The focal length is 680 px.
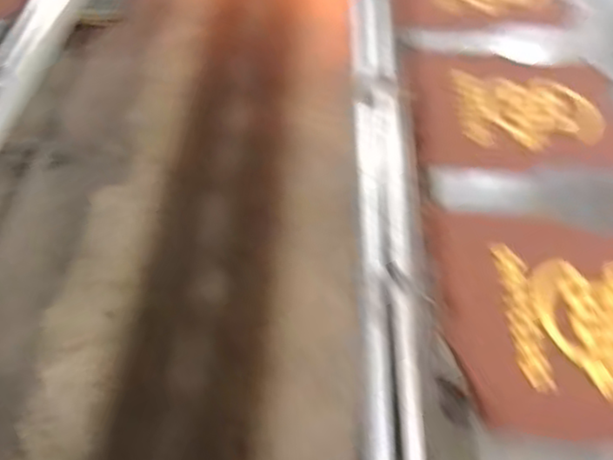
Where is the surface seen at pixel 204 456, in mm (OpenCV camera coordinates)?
(-236, 524, 1551)

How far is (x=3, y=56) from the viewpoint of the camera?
1223 mm

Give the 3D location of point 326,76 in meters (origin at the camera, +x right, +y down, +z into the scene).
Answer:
(0.063, -0.533, 2.434)

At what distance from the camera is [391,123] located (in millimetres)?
1206

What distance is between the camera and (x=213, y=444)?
1.58 meters

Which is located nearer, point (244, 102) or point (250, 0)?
point (244, 102)

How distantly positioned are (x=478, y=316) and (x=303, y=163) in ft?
4.34

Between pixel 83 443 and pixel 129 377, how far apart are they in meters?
0.21

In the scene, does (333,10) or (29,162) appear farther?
(333,10)

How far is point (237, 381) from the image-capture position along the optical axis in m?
1.72

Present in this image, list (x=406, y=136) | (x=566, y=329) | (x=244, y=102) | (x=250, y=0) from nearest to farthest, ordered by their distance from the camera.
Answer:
(x=566, y=329)
(x=406, y=136)
(x=244, y=102)
(x=250, y=0)

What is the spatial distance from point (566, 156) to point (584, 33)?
0.47m

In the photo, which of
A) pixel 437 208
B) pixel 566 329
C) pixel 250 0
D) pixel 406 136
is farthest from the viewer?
pixel 250 0

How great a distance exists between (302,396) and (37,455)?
661mm

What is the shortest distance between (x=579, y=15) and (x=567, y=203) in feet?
2.05

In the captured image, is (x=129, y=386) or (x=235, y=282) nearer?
(x=129, y=386)

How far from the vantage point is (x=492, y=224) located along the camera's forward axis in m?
1.06

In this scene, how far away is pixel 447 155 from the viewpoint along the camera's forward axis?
4.080 feet

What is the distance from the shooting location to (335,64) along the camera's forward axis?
96.82 inches

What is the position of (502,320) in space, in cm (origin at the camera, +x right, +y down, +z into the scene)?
(25.7, 12.2, 95.2)

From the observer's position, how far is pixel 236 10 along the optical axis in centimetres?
275.3

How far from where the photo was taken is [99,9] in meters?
2.54

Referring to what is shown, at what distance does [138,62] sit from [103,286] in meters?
1.10
